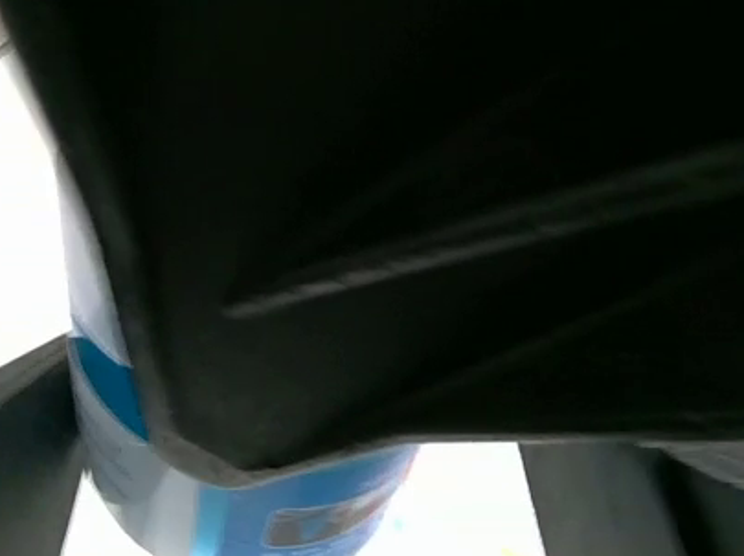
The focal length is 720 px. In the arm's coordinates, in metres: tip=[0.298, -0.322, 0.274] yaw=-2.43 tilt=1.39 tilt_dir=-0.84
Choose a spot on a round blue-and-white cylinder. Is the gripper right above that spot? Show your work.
Round blue-and-white cylinder: at (285, 529)
Going straight down, the gripper lands at: (388, 529)
Error right in the image ~ 0.002 m
Error up in the image ~ -0.040 m
Image right, in the arm's axes = (cos(yaw), sin(yaw)) = (cos(-2.43), sin(-2.43)) = (-0.757, -0.653)
Image up, in the arm's axes = (-sin(yaw), cos(yaw)) = (0.653, -0.757)
Move = error right * image right + error up * image up = 0.002 * (-0.757, -0.653) + (-0.040) * (0.653, -0.757) = (-0.028, 0.029) m
Target = tip + move = (0.298, -0.322) + (-0.028, 0.029) = (0.270, -0.293) m
Distance to move = sqrt((-0.028)**2 + 0.029**2) = 0.040 m
Lined up (within 0.02 m)? 0.040 >= 0.02, so no
